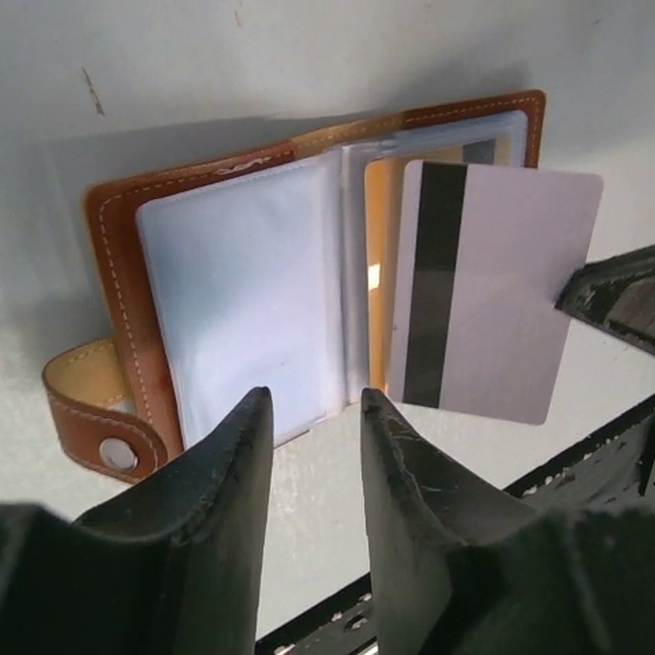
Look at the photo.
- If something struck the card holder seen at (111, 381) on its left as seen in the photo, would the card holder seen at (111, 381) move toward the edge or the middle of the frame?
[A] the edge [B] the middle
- [B] the middle
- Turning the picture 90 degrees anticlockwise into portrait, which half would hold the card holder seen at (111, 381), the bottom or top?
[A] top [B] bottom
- [B] bottom
